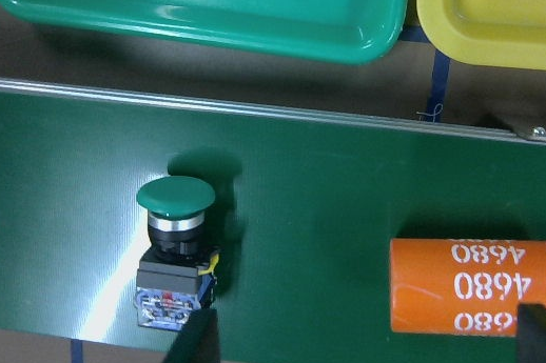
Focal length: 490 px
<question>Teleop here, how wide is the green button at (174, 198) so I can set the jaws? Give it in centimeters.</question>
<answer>Something like 3.8 cm.</answer>
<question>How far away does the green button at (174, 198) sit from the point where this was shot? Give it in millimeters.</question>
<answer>Roughly 243 mm.</answer>
